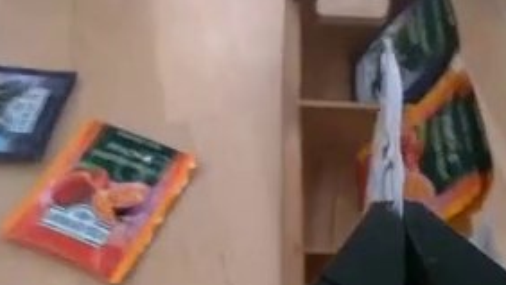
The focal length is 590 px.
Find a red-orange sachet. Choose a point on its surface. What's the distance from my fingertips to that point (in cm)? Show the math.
Where the fingertips would meet: pixel (392, 243), depth ≈ 10.9 cm
Red-orange sachet: pixel (88, 217), depth ≈ 27.8 cm
Ahead = object depth − fingertip depth = 27.8 − 10.9 = 16.9 cm
Right of the fingertips ≈ -12.8 cm
Down from the fingertips ≈ 1.7 cm
Total distance = √(ahead² + right² + down²) = √(16.9² + (-12.8)² + 1.7²) = 21.3 cm
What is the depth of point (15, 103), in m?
0.314
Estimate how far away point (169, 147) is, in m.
0.309
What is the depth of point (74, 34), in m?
0.358
